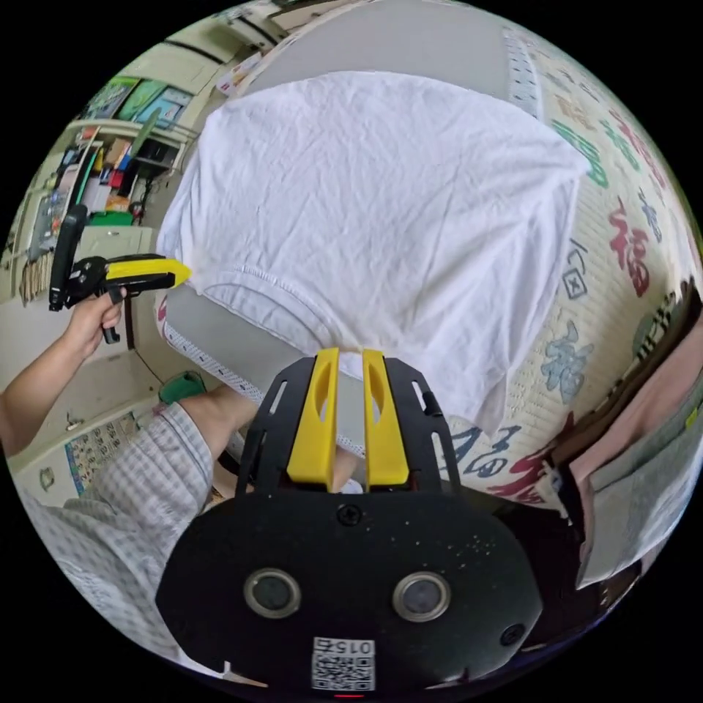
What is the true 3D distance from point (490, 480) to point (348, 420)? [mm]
Around 304 millimeters, point to point.

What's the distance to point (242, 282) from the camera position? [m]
Its depth is about 0.334 meters.

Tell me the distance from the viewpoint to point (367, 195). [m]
Estimated at 0.241 meters.

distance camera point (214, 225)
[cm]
31.7 centimeters.

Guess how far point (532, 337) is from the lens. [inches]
About 8.7 inches.

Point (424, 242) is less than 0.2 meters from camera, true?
No.

